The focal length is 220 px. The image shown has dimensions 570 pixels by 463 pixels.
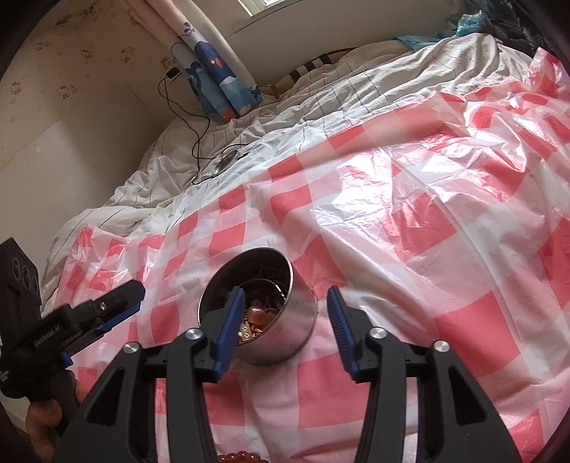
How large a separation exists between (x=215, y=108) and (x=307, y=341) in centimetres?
86.6

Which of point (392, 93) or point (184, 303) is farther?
point (392, 93)

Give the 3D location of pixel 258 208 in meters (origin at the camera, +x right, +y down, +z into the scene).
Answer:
(-0.043, -0.045, 0.330)

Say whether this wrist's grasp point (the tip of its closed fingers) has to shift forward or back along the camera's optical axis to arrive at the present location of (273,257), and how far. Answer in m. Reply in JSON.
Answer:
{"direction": "forward", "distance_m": 0.065}

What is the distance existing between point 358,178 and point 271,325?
19.5 cm

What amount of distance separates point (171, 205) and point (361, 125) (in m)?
0.612

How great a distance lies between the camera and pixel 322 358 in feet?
0.475

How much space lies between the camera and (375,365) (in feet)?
0.205

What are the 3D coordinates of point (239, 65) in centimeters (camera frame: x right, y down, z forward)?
(-19.2, -70.0, 66.7)

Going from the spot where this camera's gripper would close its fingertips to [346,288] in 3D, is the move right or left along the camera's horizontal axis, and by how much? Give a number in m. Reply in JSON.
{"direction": "right", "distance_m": 0.047}

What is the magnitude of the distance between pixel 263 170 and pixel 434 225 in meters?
0.316

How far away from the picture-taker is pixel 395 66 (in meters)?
0.398

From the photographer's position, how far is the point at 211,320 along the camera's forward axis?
0.092 m

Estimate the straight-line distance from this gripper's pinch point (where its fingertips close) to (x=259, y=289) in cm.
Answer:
7.8

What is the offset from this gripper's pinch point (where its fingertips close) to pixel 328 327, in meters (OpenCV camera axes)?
(0.032, 0.034, 0.033)

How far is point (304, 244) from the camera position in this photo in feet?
0.727

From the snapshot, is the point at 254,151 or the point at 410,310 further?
the point at 254,151

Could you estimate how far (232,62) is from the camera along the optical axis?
0.649 m

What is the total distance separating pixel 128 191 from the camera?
0.548 metres

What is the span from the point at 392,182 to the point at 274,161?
241mm

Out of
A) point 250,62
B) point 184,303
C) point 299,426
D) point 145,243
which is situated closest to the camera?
point 299,426

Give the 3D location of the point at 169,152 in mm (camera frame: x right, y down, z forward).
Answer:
(-439, -323, 694)

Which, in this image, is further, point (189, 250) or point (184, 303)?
point (189, 250)

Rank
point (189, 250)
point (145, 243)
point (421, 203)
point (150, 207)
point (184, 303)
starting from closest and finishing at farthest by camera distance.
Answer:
point (421, 203)
point (184, 303)
point (189, 250)
point (145, 243)
point (150, 207)

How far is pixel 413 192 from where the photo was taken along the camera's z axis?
19.0 centimetres

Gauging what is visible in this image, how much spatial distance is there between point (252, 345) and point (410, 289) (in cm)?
11.7

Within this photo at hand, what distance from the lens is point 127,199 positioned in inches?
20.89
